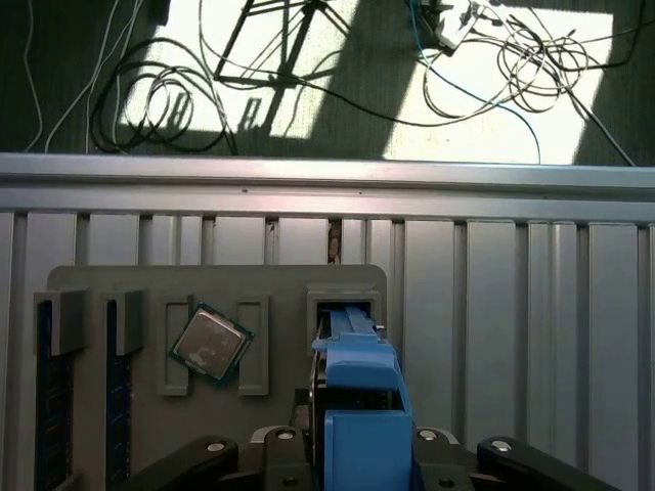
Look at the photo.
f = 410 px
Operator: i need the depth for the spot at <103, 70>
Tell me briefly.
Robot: In this image, the depth of the spot at <103, 70> is roughly 1.106 m.
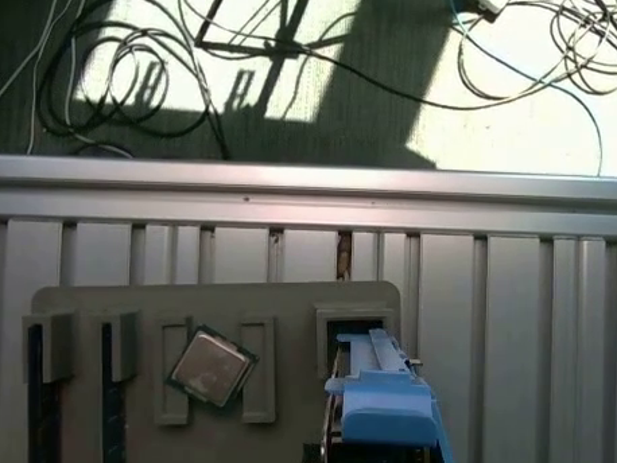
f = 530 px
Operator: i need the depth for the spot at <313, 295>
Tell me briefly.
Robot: In this image, the depth of the spot at <313, 295> is roughly 0.298 m.
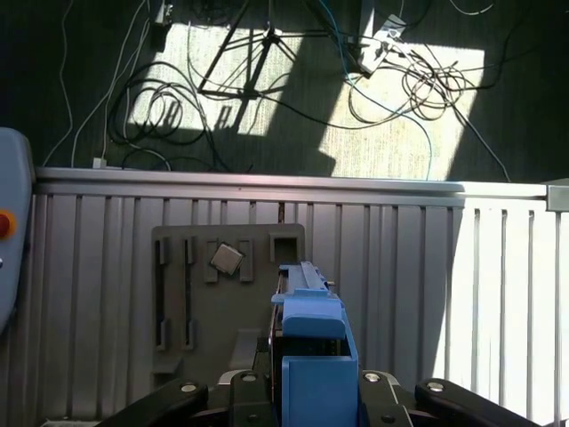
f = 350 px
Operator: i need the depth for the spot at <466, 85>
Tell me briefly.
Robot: In this image, the depth of the spot at <466, 85> is roughly 1.364 m.
